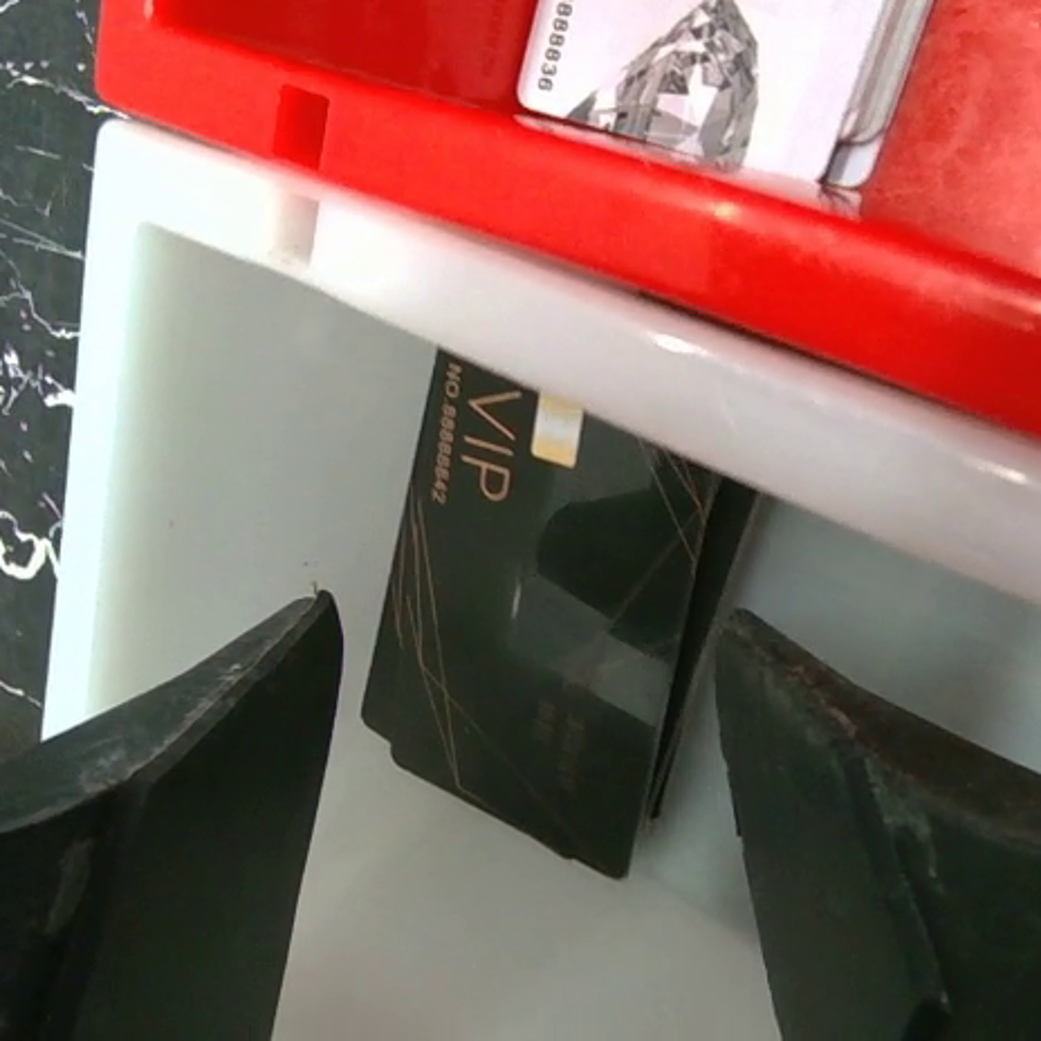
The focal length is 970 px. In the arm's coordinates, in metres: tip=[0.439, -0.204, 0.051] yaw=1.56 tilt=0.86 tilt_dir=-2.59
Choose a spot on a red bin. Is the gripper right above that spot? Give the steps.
Red bin: at (995, 279)
Going straight down, the gripper lands at: (573, 603)
Gap right in the image ≈ 0.068 m
Gap up in the image ≈ 0.048 m
Image right, in the arm's axes = (cos(yaw), sin(yaw)) = (cos(1.56), sin(1.56)) = (0.011, 1.000)
Image up, in the arm's axes = (-sin(yaw), cos(yaw)) = (-1.000, 0.011)
Move = gap right * image right + gap up * image up = 0.068 * (0.011, 1.000) + 0.048 * (-1.000, 0.011) = (-0.047, 0.069) m
New position = tip + move = (0.439, -0.204) + (-0.047, 0.069) = (0.392, -0.135) m
Distance to move = sqrt((-0.047)^2 + 0.069^2) = 0.083 m
Lined up (within 0.02 m)? 0.083 >= 0.02, so no
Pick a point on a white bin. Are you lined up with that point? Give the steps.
White bin: at (198, 393)
Going straight down, the gripper lands at: (573, 603)
Gap right in the image ≈ -0.027 m
Gap up in the image ≈ 0.036 m
Image right, in the arm's axes = (cos(yaw), sin(yaw)) = (cos(1.56), sin(1.56)) = (0.011, 1.000)
Image up, in the arm's axes = (-sin(yaw), cos(yaw)) = (-1.000, 0.011)
Move = gap right * image right + gap up * image up = -0.027 * (0.011, 1.000) + 0.036 * (-1.000, 0.011) = (-0.036, -0.027) m
New position = tip + move = (0.439, -0.204) + (-0.036, -0.027) = (0.403, -0.231) m
Distance to move = sqrt((-0.036)^2 + (-0.027)^2) = 0.045 m
Lined up (within 0.02 m)? 0.045 >= 0.02, so no
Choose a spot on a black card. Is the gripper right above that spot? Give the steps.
Black card: at (555, 640)
Going straight down, the gripper lands at: (573, 603)
Gap right in the image ≈ -0.004 m
Gap up in the image ≈ -0.008 m
Image right, in the arm's axes = (cos(yaw), sin(yaw)) = (cos(1.56), sin(1.56)) = (0.011, 1.000)
Image up, in the arm's axes = (-sin(yaw), cos(yaw)) = (-1.000, 0.011)
Move = gap right * image right + gap up * image up = -0.004 * (0.011, 1.000) + (-0.008) * (-1.000, 0.011) = (0.008, -0.004) m
New position = tip + move = (0.439, -0.204) + (0.008, -0.004) = (0.447, -0.208) m
Distance to move = sqrt(0.008^2 + (-0.004)^2) = 0.009 m
Lined up (within 0.02 m)? 0.009 < 0.02, so yes
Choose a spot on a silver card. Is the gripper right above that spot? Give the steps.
Silver card: at (683, 57)
Going straight down, the gripper lands at: (573, 603)
Gap right in the image ≈ 0.016 m
Gap up in the image ≈ 0.084 m
Image right, in the arm's axes = (cos(yaw), sin(yaw)) = (cos(1.56), sin(1.56)) = (0.011, 1.000)
Image up, in the arm's axes = (-sin(yaw), cos(yaw)) = (-1.000, 0.011)
Move = gap right * image right + gap up * image up = 0.016 * (0.011, 1.000) + 0.084 * (-1.000, 0.011) = (-0.084, 0.017) m
New position = tip + move = (0.439, -0.204) + (-0.084, 0.017) = (0.355, -0.187) m
Distance to move = sqrt((-0.084)^2 + 0.017^2) = 0.086 m
Lined up (within 0.02 m)? 0.086 >= 0.02, so no
